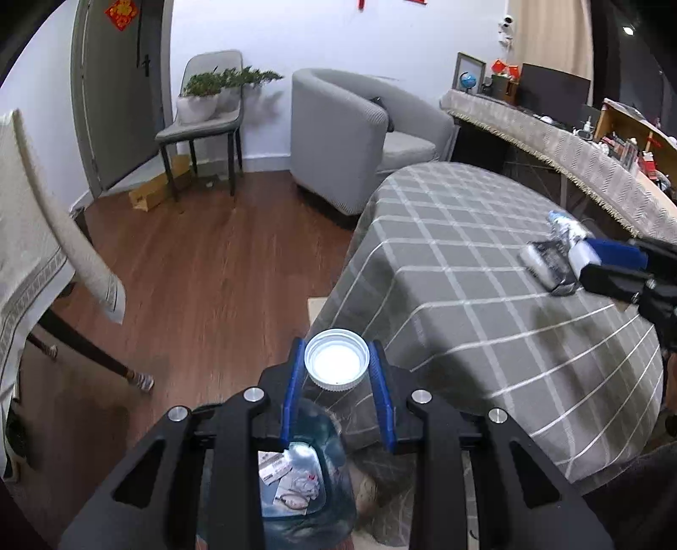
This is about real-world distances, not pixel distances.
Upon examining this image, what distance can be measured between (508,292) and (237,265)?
0.888 m

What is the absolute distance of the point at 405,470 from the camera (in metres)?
0.291

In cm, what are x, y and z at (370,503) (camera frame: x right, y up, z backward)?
(7.5, -48.9, -41.1)

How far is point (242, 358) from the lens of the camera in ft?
2.150

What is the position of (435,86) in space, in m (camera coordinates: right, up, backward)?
(0.639, 1.256, -1.253)

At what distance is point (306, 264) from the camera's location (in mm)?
936

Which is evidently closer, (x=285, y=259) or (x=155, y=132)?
(x=285, y=259)

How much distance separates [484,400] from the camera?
0.382 feet

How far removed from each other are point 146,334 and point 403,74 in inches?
72.44

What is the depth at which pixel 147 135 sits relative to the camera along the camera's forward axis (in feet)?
5.409

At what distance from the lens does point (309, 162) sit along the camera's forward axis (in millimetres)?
1038

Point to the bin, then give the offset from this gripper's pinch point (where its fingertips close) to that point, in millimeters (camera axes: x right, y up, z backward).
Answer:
(296,478), offset (-86, -394, -308)

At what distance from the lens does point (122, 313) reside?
0.354 m

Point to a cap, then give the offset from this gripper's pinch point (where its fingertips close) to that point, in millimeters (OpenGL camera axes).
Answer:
[337,360], offset (1, -2, 13)

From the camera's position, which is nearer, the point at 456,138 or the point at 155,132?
the point at 456,138

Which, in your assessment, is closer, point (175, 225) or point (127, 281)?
point (127, 281)

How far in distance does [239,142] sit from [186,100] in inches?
18.59

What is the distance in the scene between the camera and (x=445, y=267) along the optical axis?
18.2 centimetres

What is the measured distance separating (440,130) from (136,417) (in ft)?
5.432
